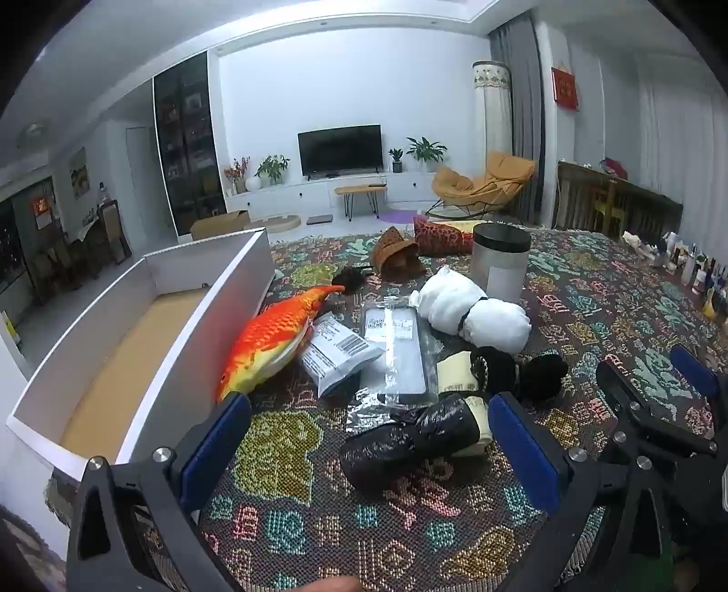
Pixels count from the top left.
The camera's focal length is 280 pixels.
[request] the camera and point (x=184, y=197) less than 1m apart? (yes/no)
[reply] No.
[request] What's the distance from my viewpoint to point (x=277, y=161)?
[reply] 2.552m.
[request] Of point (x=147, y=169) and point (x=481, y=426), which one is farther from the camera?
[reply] Point (x=147, y=169).
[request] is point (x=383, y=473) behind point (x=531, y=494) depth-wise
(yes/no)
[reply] Yes.
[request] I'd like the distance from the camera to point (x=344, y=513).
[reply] 0.177m.
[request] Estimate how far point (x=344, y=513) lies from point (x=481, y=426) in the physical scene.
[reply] 0.130m.
